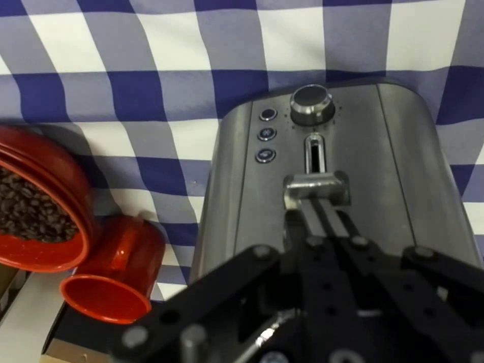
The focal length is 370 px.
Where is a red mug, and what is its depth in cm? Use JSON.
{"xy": [98, 290], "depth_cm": 39.0}
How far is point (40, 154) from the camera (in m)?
0.291
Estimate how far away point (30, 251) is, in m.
0.375
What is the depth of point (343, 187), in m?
0.171
